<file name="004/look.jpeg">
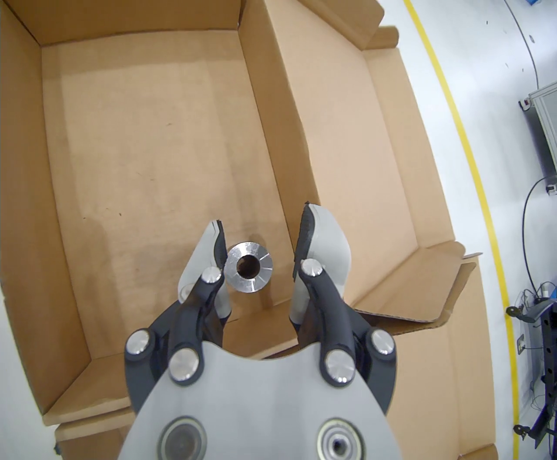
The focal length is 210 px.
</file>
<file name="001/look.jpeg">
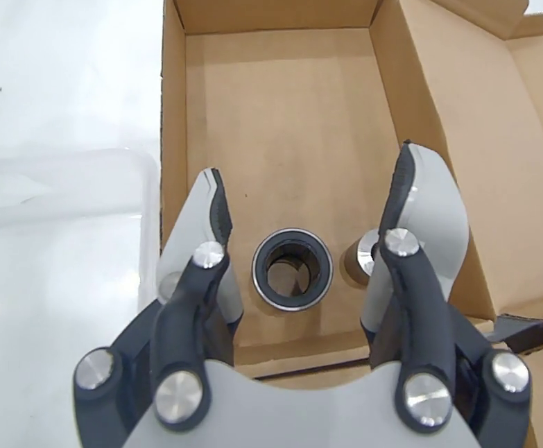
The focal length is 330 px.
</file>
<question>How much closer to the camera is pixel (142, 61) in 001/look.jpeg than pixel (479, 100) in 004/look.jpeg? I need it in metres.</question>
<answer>1.091 m</answer>
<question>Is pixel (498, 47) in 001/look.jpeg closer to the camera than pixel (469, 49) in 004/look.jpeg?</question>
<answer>yes</answer>
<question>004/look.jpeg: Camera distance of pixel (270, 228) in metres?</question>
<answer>0.217 m</answer>
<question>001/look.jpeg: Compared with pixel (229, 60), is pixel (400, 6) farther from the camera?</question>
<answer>no</answer>
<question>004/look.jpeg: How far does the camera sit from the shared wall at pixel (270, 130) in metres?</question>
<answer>0.211 m</answer>
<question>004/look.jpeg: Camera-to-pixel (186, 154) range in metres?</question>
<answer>0.203 m</answer>
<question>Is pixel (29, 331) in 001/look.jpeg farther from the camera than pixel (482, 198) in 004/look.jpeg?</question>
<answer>no</answer>
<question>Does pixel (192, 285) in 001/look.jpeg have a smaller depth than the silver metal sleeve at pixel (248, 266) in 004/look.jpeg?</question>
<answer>yes</answer>
